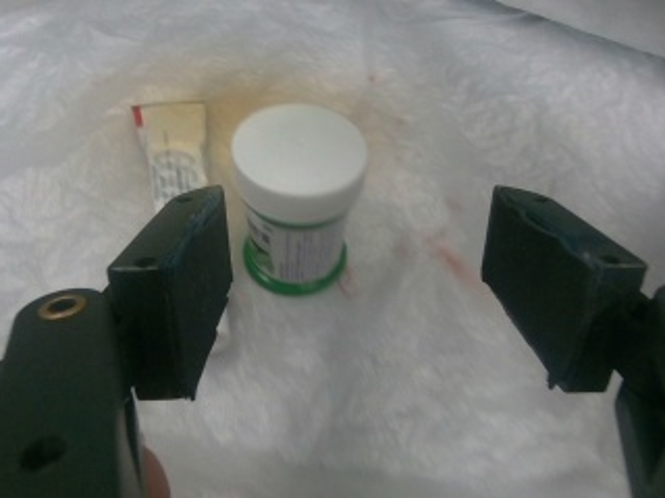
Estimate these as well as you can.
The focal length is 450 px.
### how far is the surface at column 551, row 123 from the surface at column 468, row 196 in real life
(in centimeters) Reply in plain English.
Measured in 3D, the distance from the surface at column 468, row 196 to the surface at column 551, row 123 is 7.9 cm.

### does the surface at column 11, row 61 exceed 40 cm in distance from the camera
Nope

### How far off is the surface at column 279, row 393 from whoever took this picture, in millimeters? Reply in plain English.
The depth of the surface at column 279, row 393 is 140 mm.

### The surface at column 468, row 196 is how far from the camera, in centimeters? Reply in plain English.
The surface at column 468, row 196 is at a depth of 19.8 cm.

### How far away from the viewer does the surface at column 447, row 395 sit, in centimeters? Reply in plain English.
From the viewpoint of this photo, the surface at column 447, row 395 is 14.5 cm away.

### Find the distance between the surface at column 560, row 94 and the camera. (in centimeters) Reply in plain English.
The surface at column 560, row 94 is at a depth of 25.2 cm.

